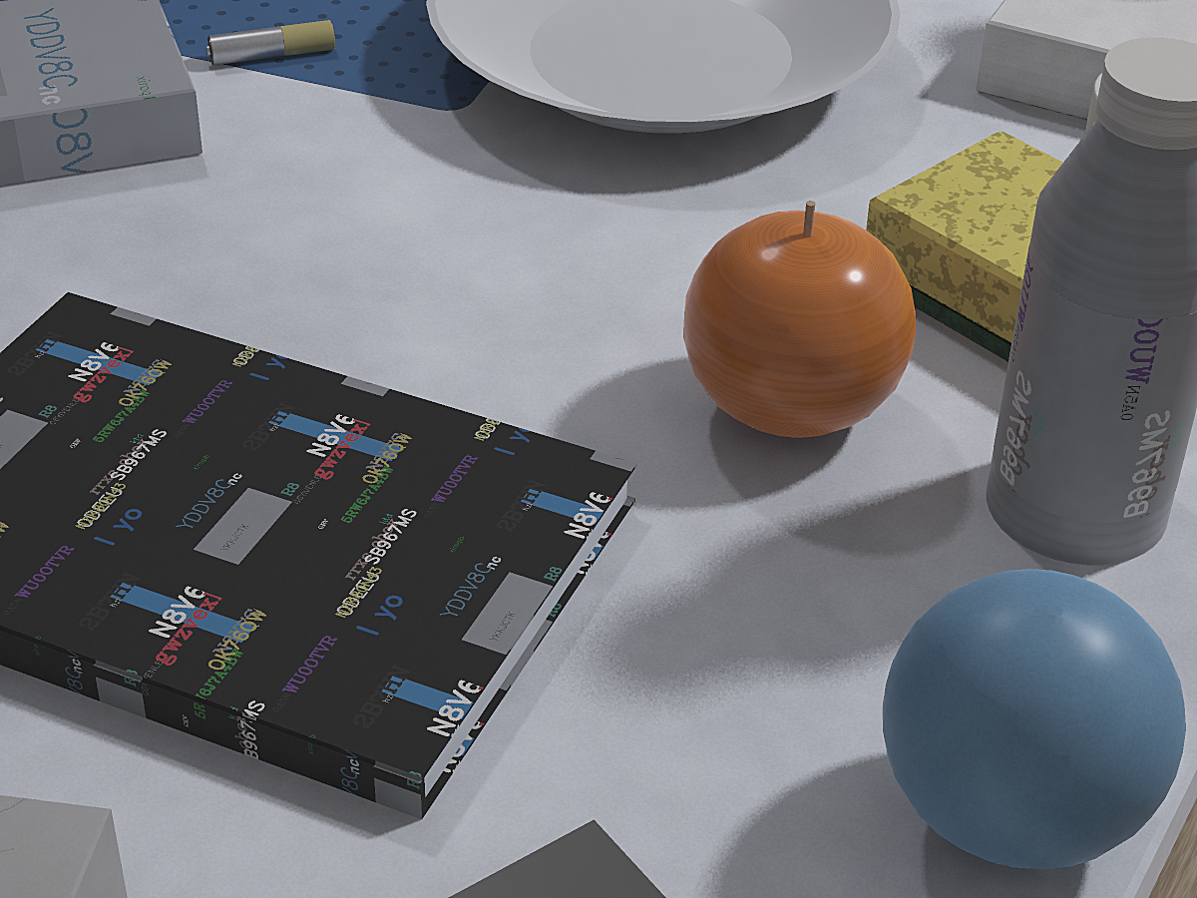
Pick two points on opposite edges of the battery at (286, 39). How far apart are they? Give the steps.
Actual size ≈ 4.5 cm
Endpoints: (207, 50), (333, 34)
Size in the image = sqrt((333 - 207)^2 + (50 - 34)^2) = 127 px
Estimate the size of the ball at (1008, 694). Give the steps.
Actual size ≈ 6.5 cm
Endpoints: (926, 612), (1142, 828)
Size in the image = sqrt((1142 - 926)^2 + (828 - 612)^2) = 305 px
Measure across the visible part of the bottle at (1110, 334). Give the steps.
Actual size ≈ 14.0 cm
Endpoints: (1071, 562), (1163, 38)
Size in the image = sqrt((1163 - 1071)^2 + (562 - 38)^2) = 532 px
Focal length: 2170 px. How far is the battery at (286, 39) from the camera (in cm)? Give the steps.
Depth = focal length * actual size / size in the image = 2170 * 4.5 / 127 = 76.9 cm
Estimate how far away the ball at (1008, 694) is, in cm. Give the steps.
Depth = focal length * actual size / size in the image = 2170 * 6.5 / 305 = 46.2 cm
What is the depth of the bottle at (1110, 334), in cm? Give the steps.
Depth = focal length * actual size / size in the image = 2170 * 14.0 / 532 = 57.1 cm
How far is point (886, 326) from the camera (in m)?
0.583
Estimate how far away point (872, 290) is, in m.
0.582
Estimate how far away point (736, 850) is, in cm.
49.9
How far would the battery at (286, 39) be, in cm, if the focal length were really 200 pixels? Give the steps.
Depth = focal length * actual size / size in the image = 200 * 4.5 / 127 = 7.1 cm
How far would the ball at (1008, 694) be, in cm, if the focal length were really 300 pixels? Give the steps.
Depth = focal length * actual size / size in the image = 300 * 6.5 / 305 = 6.4 cm
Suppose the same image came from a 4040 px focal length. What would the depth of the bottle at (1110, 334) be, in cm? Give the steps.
Depth = focal length * actual size / size in the image = 4040 * 14.0 / 532 = 106.3 cm
